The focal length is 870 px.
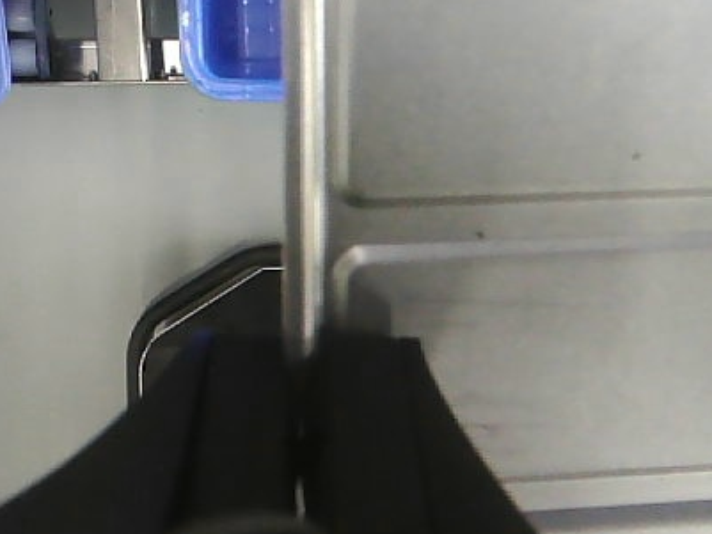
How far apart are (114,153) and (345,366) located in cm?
89.5

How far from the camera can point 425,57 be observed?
0.115m

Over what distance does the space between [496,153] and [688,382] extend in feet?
0.162

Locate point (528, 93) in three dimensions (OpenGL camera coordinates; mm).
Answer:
(23, 24, -120)

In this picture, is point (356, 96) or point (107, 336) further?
point (107, 336)

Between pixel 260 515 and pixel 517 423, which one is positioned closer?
pixel 260 515

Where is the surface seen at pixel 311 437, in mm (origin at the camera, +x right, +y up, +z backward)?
(-5, -19, -101)

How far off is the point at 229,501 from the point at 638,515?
8.8cm

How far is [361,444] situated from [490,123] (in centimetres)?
5.1

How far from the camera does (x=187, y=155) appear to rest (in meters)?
0.995

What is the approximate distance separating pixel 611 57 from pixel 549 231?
2.5cm

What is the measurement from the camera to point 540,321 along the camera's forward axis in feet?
0.436

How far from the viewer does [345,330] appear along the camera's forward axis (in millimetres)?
125

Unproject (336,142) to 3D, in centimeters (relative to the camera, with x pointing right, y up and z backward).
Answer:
(-0.3, 1.7, -11.7)

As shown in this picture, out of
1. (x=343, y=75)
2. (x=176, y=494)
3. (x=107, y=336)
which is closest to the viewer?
(x=176, y=494)

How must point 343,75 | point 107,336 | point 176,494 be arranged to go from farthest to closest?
point 107,336 → point 343,75 → point 176,494

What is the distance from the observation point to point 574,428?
141mm

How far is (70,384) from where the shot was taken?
968 millimetres

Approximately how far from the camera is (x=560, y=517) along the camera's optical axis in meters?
0.149

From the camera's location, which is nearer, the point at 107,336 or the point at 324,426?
the point at 324,426

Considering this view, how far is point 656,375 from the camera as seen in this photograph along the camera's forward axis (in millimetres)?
140

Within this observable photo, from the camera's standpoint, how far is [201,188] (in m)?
1.015

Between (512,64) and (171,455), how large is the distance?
68 mm
